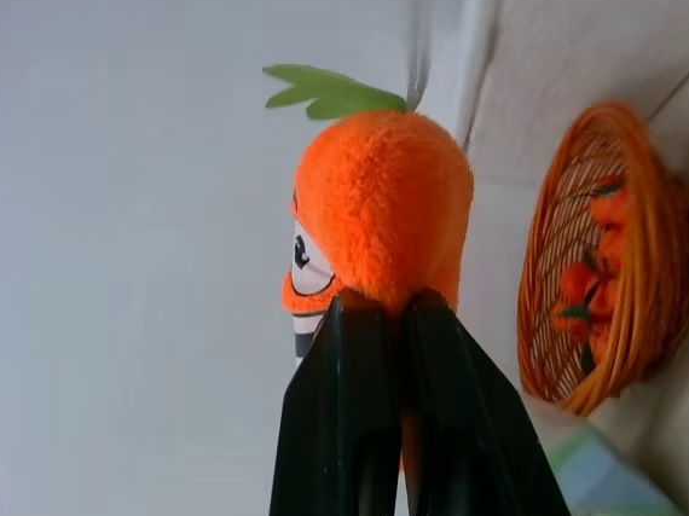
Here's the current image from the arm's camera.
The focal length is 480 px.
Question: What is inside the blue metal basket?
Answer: The basket is actually orange-brown and woven, and it holds small orange-red items with green leaf-like parts.

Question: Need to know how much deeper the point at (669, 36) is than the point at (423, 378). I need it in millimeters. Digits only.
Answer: 256

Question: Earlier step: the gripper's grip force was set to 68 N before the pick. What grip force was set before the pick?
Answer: 68 N

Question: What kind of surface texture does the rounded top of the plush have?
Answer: It has a fuzzy, fluffy texture.

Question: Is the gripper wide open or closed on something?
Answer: The gripper is closed on a soft plush item.

